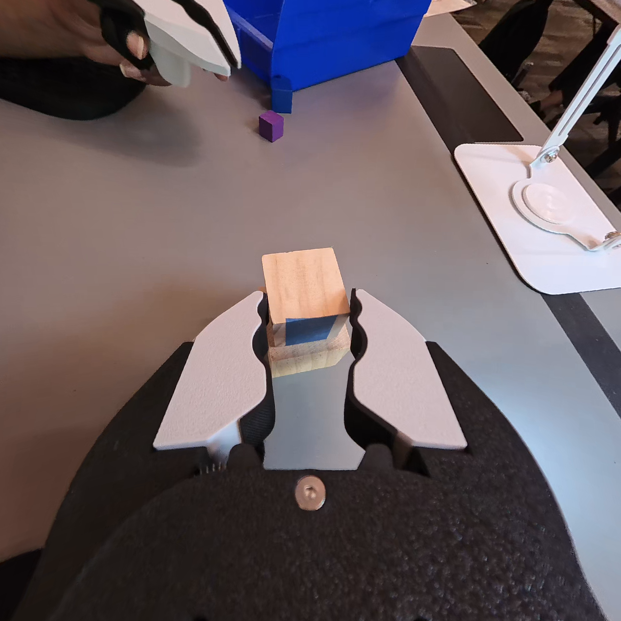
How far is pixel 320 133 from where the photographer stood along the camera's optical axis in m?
0.323

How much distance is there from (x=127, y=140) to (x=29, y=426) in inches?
10.93

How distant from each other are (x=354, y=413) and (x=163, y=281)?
0.204m

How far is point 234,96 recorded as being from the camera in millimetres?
331

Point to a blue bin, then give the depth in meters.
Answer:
(322, 43), 0.319 meters

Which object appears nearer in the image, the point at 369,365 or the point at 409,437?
the point at 409,437

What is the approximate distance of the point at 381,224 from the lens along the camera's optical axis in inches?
10.82

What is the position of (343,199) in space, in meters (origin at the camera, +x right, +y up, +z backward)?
(0.036, 0.121, -0.283)

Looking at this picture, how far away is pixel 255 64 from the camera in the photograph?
334 mm

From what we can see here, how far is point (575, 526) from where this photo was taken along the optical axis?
0.183 metres

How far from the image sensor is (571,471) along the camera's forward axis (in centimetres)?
19.7

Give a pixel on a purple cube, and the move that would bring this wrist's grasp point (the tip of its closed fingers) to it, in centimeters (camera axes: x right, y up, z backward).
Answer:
[270, 126], offset (-4.4, 19.6, -14.5)

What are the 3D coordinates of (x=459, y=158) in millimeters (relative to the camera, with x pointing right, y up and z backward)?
(190, 193, -333)

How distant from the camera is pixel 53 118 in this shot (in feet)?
0.901

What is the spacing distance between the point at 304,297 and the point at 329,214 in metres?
0.175

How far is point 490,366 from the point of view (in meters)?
0.224

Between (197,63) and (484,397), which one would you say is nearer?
(484,397)

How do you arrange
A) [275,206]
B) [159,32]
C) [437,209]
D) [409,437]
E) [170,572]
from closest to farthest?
[170,572]
[409,437]
[159,32]
[275,206]
[437,209]

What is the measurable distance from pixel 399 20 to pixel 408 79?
68mm
